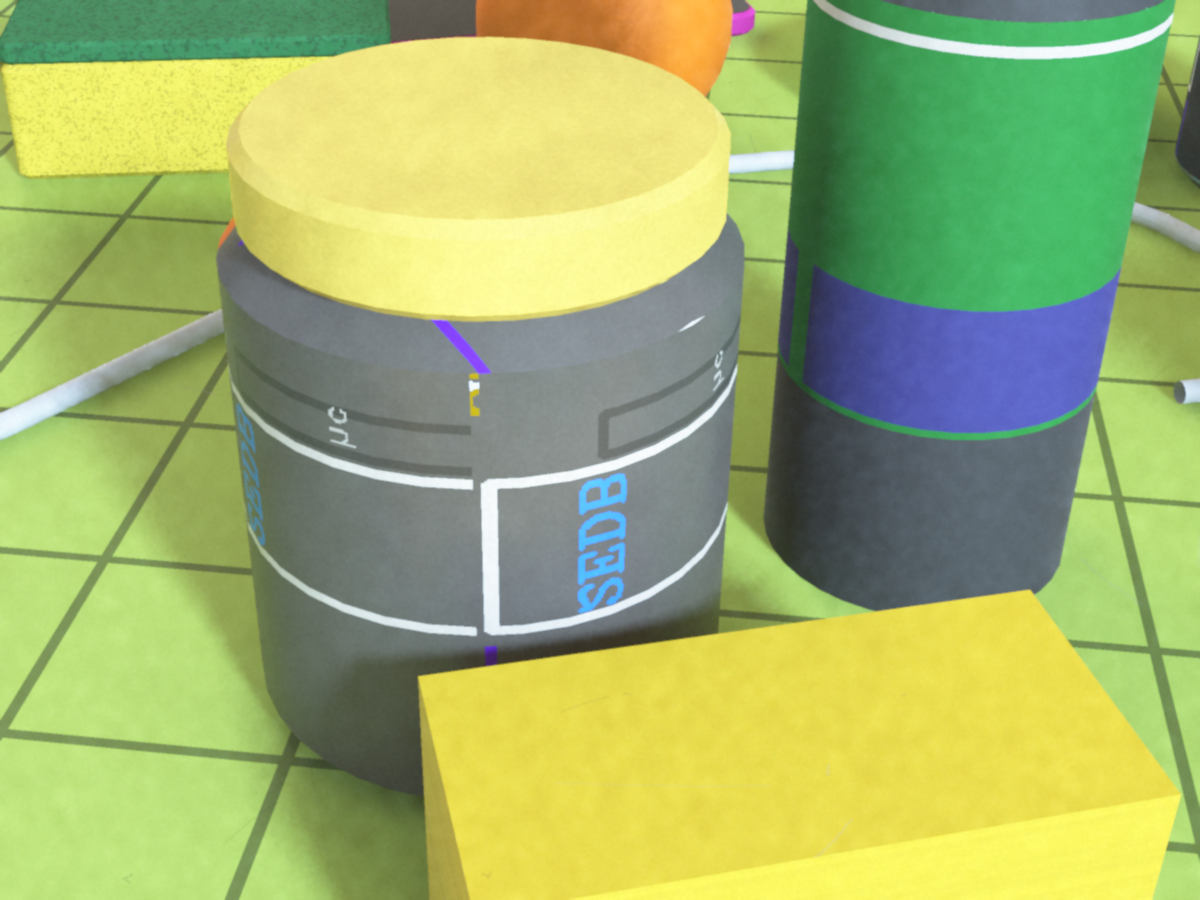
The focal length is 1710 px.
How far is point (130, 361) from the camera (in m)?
0.387
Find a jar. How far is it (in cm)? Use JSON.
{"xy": [475, 371], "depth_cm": 22.8}
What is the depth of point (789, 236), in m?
0.310
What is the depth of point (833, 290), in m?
0.296
